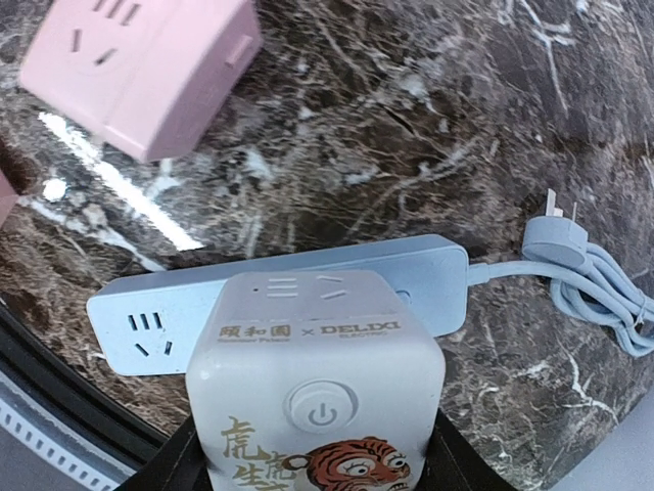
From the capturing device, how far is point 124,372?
14.5 cm

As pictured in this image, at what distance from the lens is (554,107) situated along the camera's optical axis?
15.3 cm

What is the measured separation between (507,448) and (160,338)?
27.8 centimetres

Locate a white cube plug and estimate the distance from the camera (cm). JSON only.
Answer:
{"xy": [317, 389], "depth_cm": 6.6}

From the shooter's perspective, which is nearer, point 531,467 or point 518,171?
point 518,171

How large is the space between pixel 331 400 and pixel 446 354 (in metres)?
0.147

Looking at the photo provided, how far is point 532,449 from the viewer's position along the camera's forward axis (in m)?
0.239

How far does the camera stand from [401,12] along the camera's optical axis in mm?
135

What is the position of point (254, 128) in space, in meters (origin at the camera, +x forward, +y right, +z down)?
(0.146, -0.027, -0.051)

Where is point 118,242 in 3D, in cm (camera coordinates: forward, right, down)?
(15.4, -9.8, -0.2)

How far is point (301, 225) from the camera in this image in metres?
0.160

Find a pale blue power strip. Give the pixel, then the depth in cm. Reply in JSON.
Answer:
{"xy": [154, 327], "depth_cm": 14.0}

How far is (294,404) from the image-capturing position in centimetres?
6.6

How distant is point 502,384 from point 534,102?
0.179 meters

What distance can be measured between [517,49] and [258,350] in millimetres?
186

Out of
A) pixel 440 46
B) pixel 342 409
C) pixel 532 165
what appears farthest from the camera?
pixel 532 165

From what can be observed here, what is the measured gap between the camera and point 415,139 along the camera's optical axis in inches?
6.04

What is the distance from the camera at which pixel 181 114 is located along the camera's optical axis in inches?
3.81

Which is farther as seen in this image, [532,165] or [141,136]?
[532,165]
